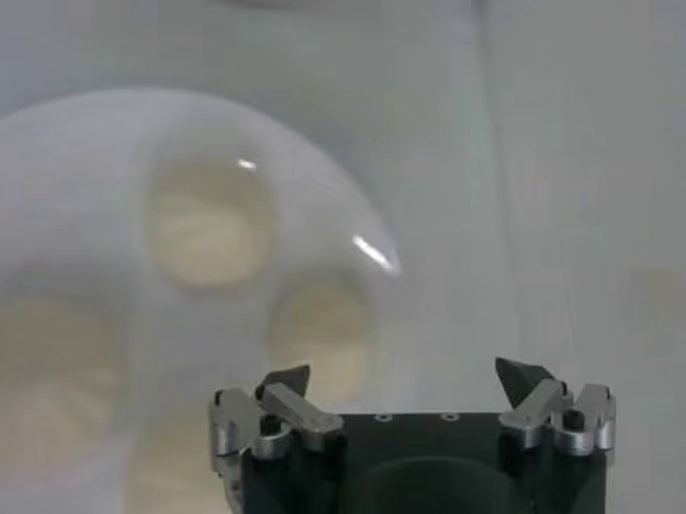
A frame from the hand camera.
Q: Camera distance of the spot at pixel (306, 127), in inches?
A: 14.5
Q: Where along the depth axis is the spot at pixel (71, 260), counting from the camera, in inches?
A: 10.4
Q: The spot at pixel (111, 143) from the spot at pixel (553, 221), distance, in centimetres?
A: 39.3
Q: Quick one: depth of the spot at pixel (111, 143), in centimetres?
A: 27.0
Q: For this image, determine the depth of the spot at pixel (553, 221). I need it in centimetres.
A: 45.5
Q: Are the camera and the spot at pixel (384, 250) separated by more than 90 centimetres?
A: No.
